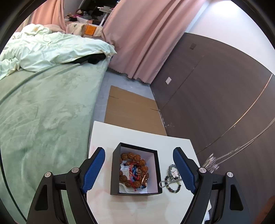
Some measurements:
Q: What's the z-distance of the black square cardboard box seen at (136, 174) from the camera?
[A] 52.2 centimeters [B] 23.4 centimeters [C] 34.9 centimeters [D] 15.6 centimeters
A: [B] 23.4 centimeters
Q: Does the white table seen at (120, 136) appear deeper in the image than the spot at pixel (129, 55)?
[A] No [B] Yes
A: [A] No
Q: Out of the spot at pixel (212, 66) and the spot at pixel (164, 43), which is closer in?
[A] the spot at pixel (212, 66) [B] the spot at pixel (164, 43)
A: [A] the spot at pixel (212, 66)
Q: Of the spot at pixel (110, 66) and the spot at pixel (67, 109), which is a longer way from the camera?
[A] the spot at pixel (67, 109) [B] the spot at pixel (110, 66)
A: [B] the spot at pixel (110, 66)
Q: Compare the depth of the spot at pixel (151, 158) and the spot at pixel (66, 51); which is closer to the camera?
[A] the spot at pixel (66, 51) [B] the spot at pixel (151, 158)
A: [B] the spot at pixel (151, 158)
